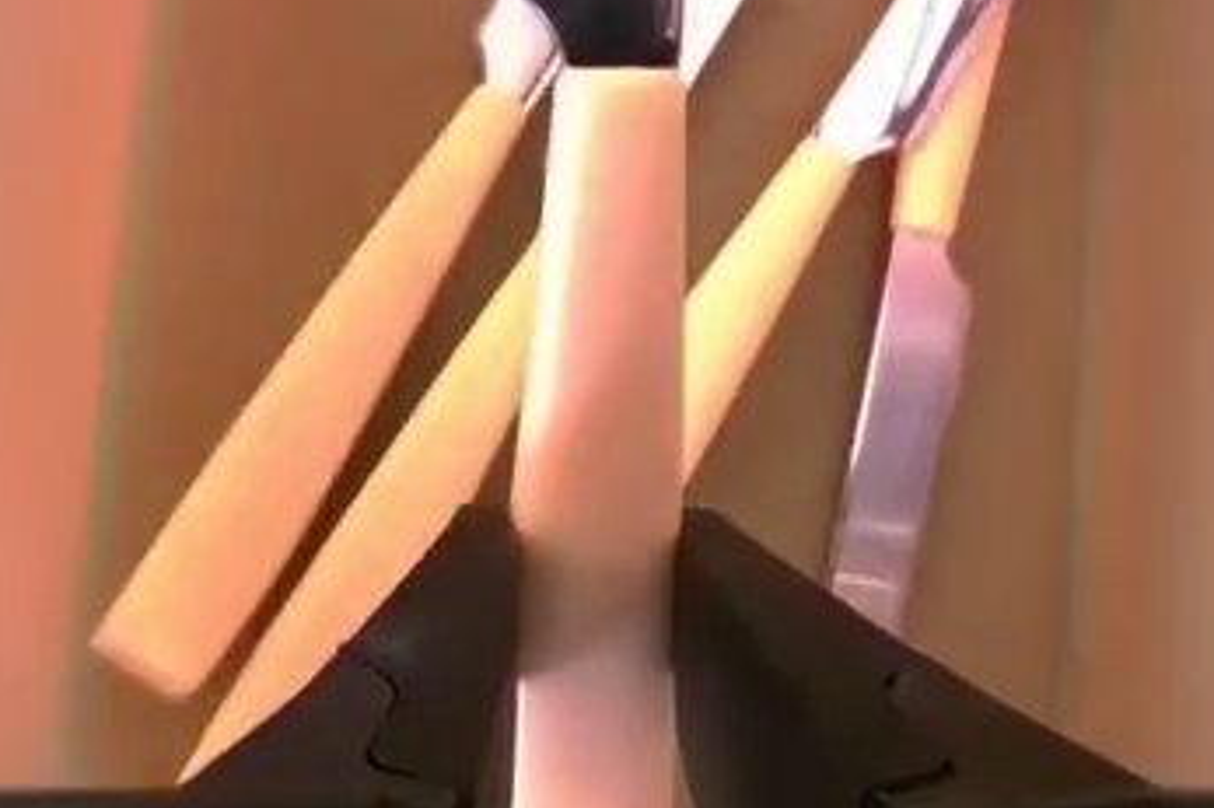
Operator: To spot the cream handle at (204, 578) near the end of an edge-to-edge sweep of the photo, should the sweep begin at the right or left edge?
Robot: right
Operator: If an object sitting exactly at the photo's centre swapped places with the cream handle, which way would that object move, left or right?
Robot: left
